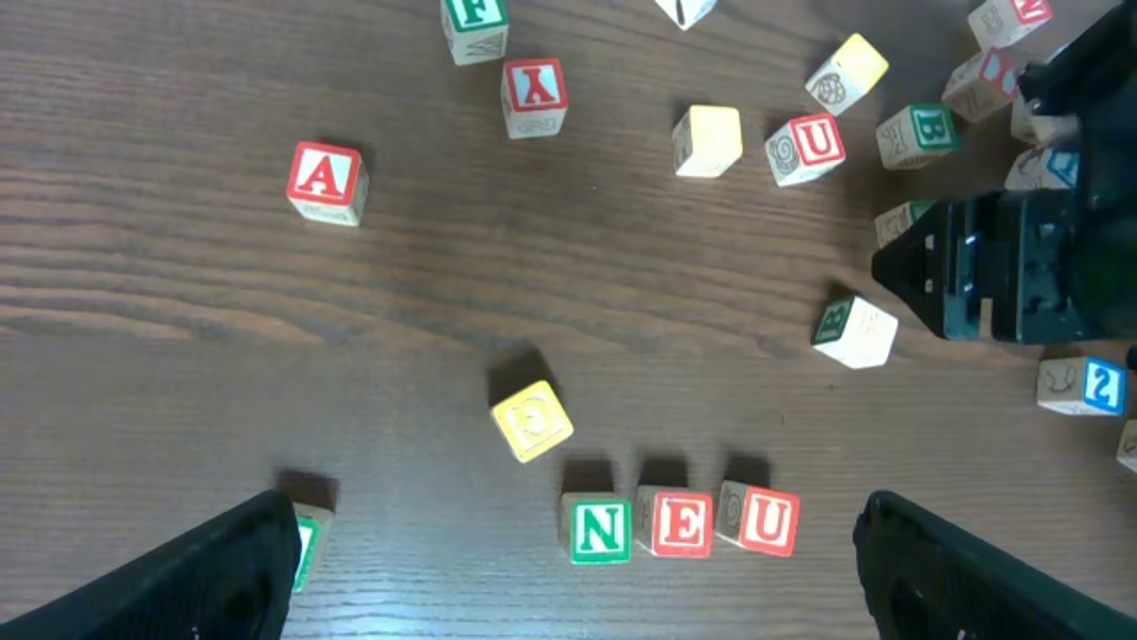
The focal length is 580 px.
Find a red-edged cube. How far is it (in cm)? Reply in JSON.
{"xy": [672, 527], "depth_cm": 28.3}
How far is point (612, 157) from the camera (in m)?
0.341
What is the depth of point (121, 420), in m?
0.271
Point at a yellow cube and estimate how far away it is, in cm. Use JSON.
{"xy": [707, 132], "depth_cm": 32.1}
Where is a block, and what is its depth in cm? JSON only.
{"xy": [855, 68], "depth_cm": 34.9}
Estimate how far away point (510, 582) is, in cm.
29.3
